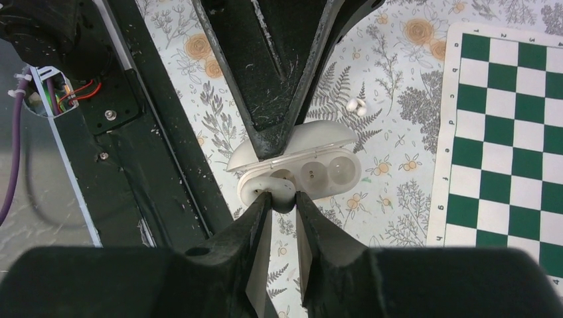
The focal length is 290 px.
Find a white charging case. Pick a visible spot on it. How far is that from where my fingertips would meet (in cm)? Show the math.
Where the fingertips would meet: pixel (282, 197), depth ~ 14.9 cm
White charging case: pixel (317, 165), depth ~ 14.1 cm
Ahead = object depth - fingertip depth = 14.1 - 14.9 = -0.8 cm
Right of the fingertips ~ 1.7 cm
Down from the fingertips ~ -1.7 cm
Total distance = sqrt(ahead**2 + right**2 + down**2) = sqrt((-0.8)**2 + 1.7**2 + (-1.7)**2) = 2.5 cm
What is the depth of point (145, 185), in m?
0.36
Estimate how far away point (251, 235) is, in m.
0.09
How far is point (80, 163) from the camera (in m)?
0.37
